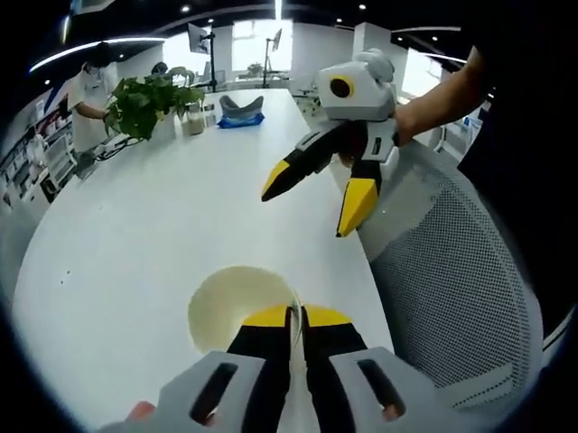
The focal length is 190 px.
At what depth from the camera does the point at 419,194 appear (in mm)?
249

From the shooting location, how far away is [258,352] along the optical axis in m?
0.060

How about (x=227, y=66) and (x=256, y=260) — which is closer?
(x=256, y=260)

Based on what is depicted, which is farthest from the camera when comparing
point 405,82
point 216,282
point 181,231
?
point 405,82

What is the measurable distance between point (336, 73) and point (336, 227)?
0.234 m

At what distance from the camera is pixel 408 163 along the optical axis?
0.862ft

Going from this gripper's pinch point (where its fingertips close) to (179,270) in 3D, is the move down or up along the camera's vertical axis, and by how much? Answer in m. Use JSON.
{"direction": "down", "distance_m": 0.028}

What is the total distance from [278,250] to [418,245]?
0.692ft

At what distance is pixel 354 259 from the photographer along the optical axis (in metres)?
0.272

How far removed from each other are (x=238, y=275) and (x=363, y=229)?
28.0 centimetres

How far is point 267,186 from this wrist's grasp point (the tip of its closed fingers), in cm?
11.9

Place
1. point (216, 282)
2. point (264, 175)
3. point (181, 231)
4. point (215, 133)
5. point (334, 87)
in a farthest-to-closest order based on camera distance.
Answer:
point (215, 133)
point (264, 175)
point (181, 231)
point (334, 87)
point (216, 282)

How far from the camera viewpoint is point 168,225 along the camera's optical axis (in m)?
0.294

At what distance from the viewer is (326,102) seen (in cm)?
19.0

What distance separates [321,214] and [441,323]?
267 millimetres

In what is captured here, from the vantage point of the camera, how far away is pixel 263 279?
0.126 m

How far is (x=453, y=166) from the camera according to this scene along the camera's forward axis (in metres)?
0.191

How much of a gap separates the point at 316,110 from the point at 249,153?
3987mm

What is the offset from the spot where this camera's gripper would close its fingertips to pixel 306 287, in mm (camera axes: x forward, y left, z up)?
(113, -20, -42)

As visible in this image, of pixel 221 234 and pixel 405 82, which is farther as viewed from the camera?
pixel 405 82

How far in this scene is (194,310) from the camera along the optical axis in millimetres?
100

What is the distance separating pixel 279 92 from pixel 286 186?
150.0cm

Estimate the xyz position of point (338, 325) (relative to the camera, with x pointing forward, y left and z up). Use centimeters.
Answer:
(8.1, -2.2, -5.3)

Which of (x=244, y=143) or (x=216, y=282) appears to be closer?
(x=216, y=282)

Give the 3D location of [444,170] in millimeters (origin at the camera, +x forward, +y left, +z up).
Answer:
(205, -217, 65)

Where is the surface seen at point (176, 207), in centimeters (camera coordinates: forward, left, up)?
(32.7, 23.0, 1.8)

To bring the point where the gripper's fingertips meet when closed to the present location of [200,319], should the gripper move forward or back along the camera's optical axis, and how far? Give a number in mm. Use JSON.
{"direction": "back", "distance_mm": 25}
